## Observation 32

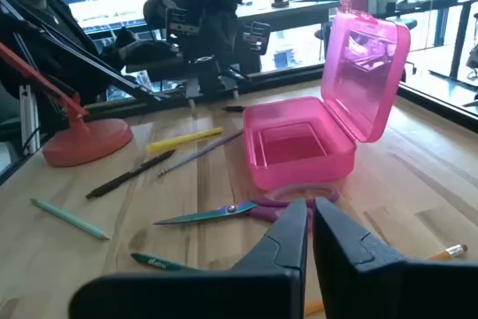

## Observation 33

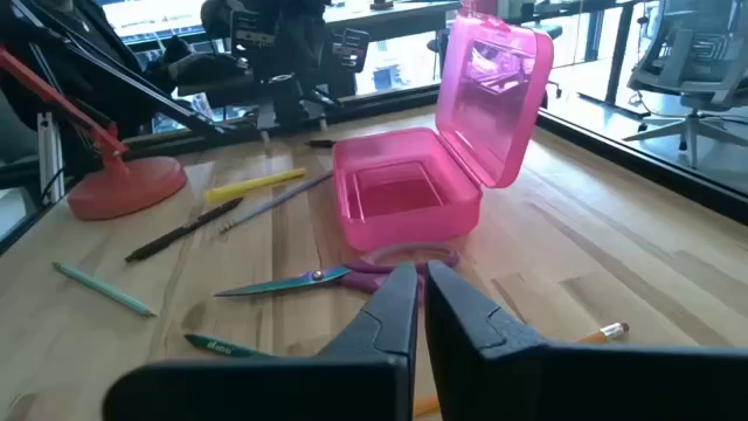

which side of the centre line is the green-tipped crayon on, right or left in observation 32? left
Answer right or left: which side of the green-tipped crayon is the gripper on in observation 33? right
